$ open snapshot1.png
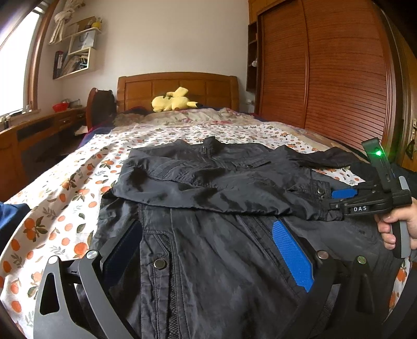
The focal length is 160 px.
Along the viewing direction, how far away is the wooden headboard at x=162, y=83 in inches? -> 63.1
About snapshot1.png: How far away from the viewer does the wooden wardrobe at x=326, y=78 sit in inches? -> 28.4
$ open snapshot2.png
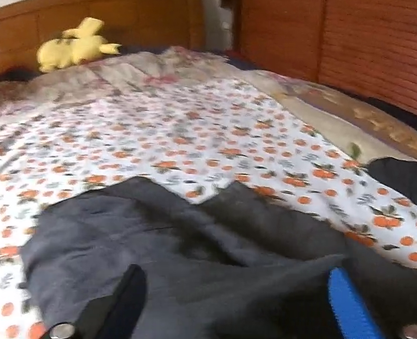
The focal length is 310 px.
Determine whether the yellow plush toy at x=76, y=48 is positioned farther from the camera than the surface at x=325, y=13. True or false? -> true
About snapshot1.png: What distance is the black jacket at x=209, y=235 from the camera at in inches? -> 8.3
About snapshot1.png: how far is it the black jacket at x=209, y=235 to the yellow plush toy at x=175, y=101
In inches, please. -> 63.3
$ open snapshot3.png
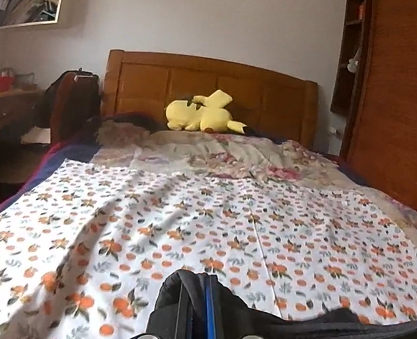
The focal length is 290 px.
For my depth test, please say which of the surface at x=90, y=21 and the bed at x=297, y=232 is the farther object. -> surface at x=90, y=21
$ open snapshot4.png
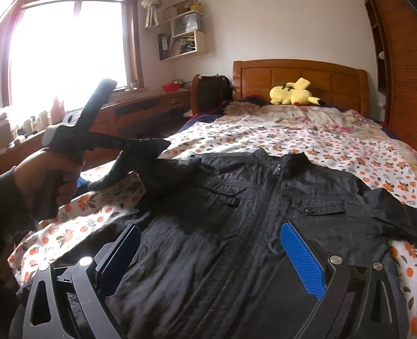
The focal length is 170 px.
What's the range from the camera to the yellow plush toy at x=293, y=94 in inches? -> 52.5
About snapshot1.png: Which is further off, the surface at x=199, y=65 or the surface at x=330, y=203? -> surface at x=199, y=65
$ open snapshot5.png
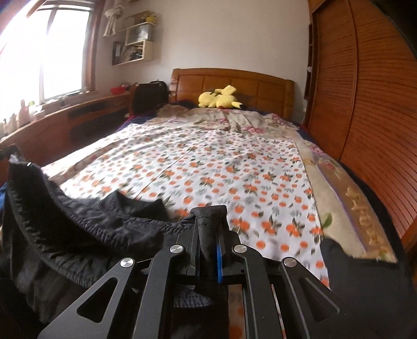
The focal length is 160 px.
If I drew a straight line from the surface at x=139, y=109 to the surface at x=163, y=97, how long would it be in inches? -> 18.6
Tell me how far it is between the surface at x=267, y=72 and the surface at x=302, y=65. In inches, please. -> 19.5
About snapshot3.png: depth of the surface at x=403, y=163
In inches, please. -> 49.0
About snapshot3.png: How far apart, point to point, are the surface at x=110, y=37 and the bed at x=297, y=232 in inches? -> 70.9
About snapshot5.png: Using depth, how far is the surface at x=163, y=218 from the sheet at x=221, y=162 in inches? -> 14.2
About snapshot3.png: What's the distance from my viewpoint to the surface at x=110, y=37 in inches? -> 72.7
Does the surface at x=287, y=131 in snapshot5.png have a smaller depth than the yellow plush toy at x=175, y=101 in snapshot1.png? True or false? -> true
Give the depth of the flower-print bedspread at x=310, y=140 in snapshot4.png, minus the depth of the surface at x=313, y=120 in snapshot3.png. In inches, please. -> -55.1
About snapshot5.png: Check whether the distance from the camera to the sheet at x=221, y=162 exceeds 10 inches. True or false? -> true
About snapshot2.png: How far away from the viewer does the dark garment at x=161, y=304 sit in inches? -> 6.6
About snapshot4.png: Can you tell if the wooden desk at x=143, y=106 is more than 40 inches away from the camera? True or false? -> true
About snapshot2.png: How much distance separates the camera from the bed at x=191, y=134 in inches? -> 29.2
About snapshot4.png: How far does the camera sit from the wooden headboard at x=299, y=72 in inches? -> 54.3
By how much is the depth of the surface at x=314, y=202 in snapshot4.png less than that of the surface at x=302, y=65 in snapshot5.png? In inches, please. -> 40.6
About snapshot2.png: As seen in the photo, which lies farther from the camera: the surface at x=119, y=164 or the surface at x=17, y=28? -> surface at x=17, y=28
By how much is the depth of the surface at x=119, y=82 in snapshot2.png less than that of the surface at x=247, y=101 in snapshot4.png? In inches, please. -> 10.3
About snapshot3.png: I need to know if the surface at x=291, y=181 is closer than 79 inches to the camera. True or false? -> true
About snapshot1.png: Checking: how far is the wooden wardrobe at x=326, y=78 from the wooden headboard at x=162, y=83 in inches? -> 65.2
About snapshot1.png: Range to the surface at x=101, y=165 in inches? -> 16.4
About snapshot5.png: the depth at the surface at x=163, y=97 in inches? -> 65.8
